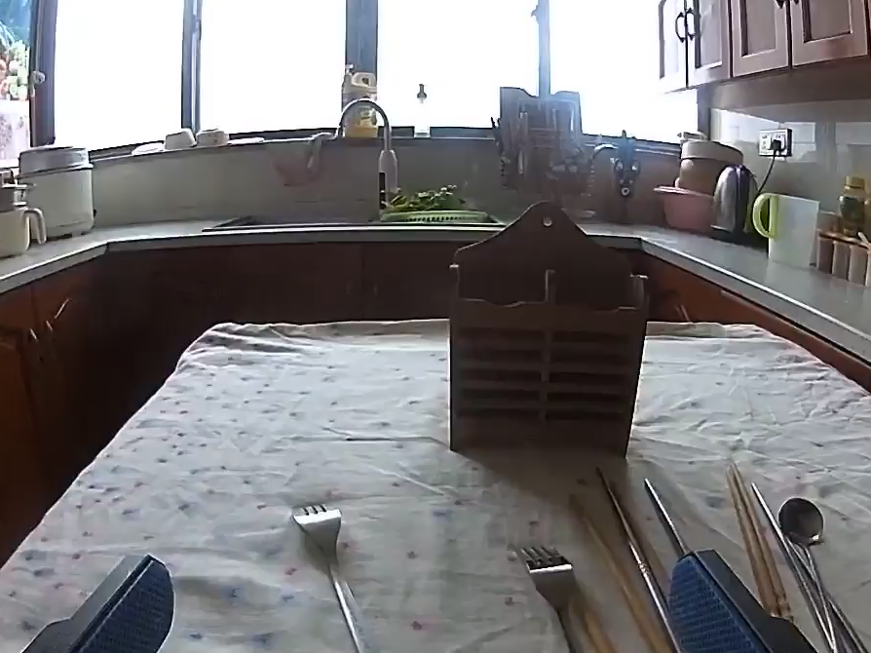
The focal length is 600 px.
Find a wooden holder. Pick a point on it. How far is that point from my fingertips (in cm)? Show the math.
Where the fingertips would meet: at (415, 540), depth ~ 13.1 cm
Wooden holder: at (546, 309), depth ~ 42.0 cm
Ahead = object depth - fingertip depth = 42.0 - 13.1 = 28.9 cm
Right of the fingertips ~ 9.3 cm
Down from the fingertips ~ -8.7 cm
Distance = sqrt(ahead**2 + right**2 + down**2) = sqrt(28.9**2 + 9.3**2 + (-8.7)**2) = 31.6 cm
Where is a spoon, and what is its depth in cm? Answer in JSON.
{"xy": [800, 519], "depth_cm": 33.6}
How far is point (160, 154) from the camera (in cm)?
192.7
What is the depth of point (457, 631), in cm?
27.6
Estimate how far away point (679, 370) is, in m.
0.639
